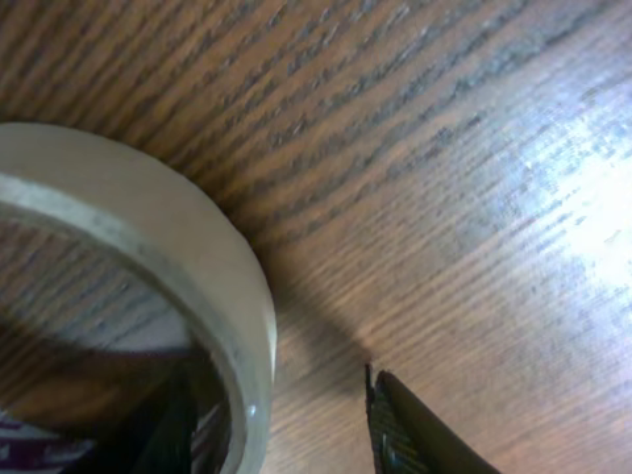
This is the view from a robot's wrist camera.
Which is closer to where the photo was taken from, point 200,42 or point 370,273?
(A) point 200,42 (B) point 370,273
(A)
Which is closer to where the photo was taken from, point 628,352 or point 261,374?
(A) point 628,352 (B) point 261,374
(B)
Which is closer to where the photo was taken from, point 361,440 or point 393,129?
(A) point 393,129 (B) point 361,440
(A)
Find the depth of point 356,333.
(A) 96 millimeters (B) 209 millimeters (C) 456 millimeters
(A)
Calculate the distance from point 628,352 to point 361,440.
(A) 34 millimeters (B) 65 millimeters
(B)
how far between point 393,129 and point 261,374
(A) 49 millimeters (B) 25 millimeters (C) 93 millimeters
(A)
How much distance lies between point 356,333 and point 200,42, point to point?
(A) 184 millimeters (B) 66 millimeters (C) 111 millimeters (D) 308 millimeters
(B)
